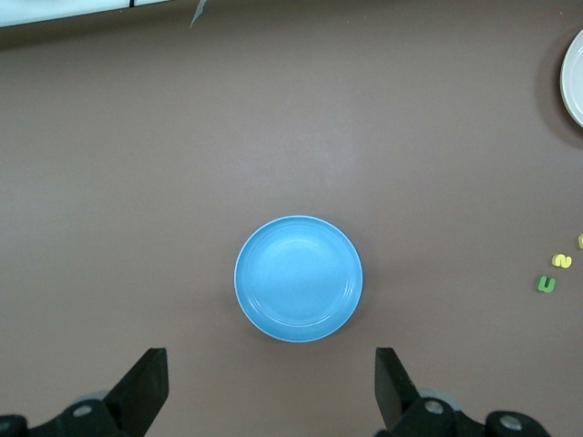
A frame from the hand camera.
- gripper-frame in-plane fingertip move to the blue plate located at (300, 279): 0.019 metres to the right and 0.062 metres down.
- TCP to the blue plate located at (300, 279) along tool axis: 0.391 metres.
